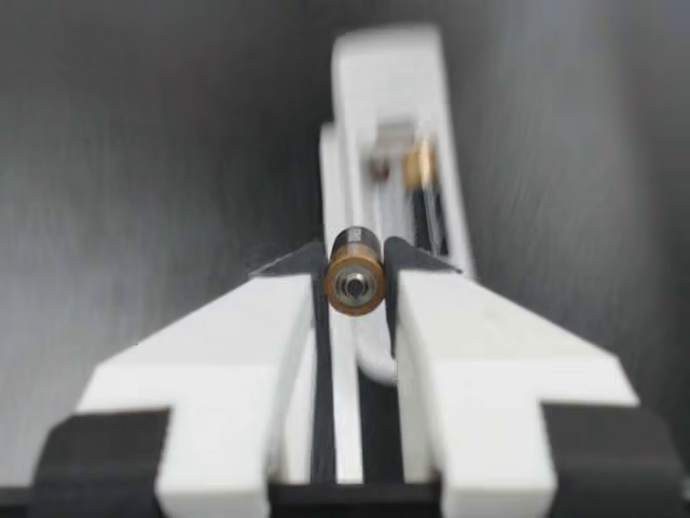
[request] How far does the small copper-and-black cylindrical battery seen at (356, 284) lie from the point of view of this shot?
[reply] about 124 millimeters
[request] How far is the surface at (457, 262) located from the surface at (387, 395)?
[reply] about 56 millimeters
[request] Guess how far the surface at (129, 253) is from the lens.
[reply] about 285 millimeters
